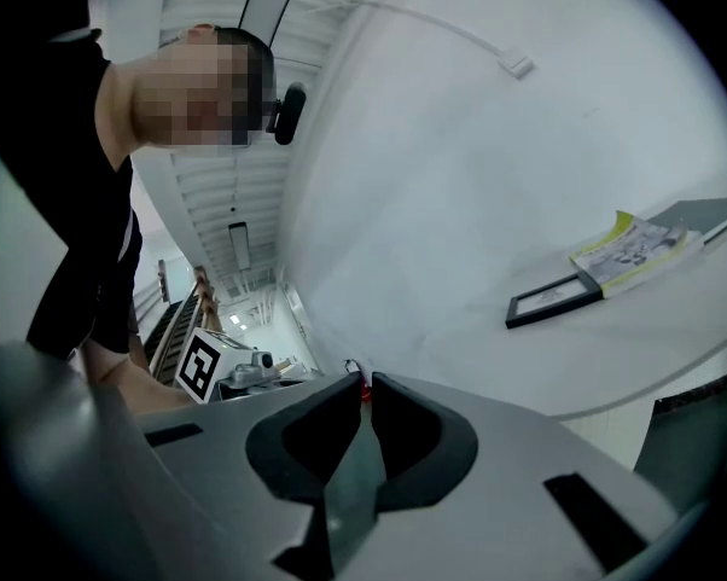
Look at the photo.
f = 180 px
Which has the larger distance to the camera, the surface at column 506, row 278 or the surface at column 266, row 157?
the surface at column 266, row 157

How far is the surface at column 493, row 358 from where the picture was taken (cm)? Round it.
21 cm

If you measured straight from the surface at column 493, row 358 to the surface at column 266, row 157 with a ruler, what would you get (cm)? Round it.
214 cm

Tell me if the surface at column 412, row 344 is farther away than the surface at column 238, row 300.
no

